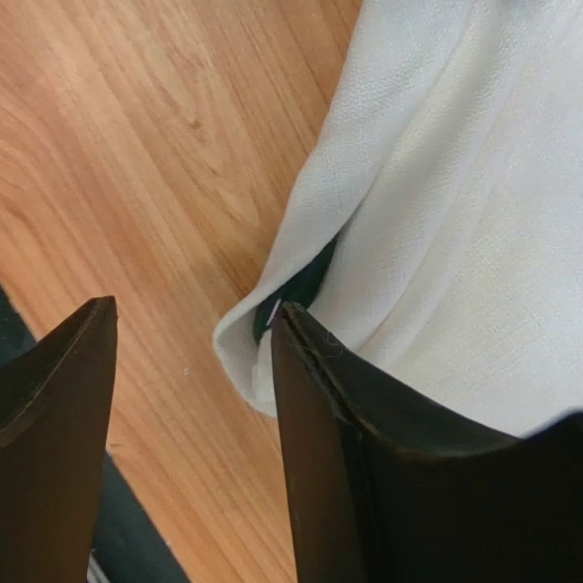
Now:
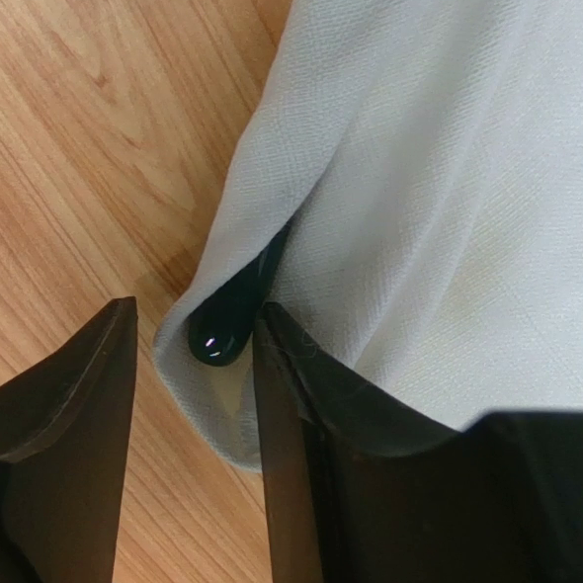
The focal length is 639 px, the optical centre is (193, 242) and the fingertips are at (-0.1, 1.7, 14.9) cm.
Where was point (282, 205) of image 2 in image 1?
[331, 221]
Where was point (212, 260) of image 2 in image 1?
[276, 262]
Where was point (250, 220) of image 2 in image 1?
[306, 233]
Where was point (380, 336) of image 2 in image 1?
[385, 329]
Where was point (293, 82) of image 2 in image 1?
[342, 129]
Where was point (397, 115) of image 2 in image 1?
[420, 155]
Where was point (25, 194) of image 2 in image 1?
[132, 207]
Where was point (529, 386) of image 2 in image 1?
[527, 378]
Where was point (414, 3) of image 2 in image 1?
[431, 73]
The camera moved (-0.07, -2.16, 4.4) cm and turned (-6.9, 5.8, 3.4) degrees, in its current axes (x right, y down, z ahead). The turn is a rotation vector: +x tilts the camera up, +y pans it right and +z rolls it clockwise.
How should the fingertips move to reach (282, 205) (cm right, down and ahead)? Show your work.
Match in image 1: (331, 221)
Lens distortion: small
With the camera's turn undone = (331, 221) rotated by (6.9, -5.8, -3.4) degrees = (262, 138)
Disparity in y = 138 − 205 = -67 px
Pixels from centre = 138 − 242 = -104 px
Depth = (focal length × move down − pixels from centre × move ahead) / disparity = (639 × (-2.16) − (-104) × 4.4) / (-67) = (-1380.24 − (-457.6)) / (-67) = -922.64 / (-67) = 13.8 cm
Right of the camera = (x − centre x) × depth / focal length = (282 − 193) × 13.8 / 639 = 1.9 cm
Down from the camera = (y − centre y) × depth / focal length = (205 − 242) × 13.8 / 639 = -0.8 cm
From the fingertips = (right, down, depth) − fingertips = (1.9, -0.8, 13.8) − (-0.1, 1.7, 14.9) = (2.0, -2.5, -1.1) cm
If I closed now, would that point be between the fingertips? no
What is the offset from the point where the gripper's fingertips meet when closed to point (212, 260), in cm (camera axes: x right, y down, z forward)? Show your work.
Match in image 1: (276, 262)
Lens distortion: small
With the camera's turn undone = (276, 262) rotated by (6.9, -5.8, -3.4) degrees = (210, 182)
Disparity in y = 182 − 260 = -78 px
Pixels from centre = 182 − 242 = -60 px
Depth = (focal length × move down − pixels from centre × move ahead) / disparity = (639 × (-2.16) − (-60) × 4.4) / (-78) = (-1380.24 − (-264)) / (-78) = -1116.24 / (-78) = 14.3 cm
Right of the camera = (x − centre x) × depth / focal length = (212 − 193) × 14.3 / 639 = 0.4 cm
Down from the camera = (y − centre y) × depth / focal length = (260 − 242) × 14.3 / 639 = 0.4 cm
From the fingertips = (right, down, depth) − fingertips = (0.4, 0.4, 14.3) − (-0.1, 1.7, 14.9) = (0.5, -1.3, -0.6) cm
If I closed now, would that point be between the fingertips? maybe
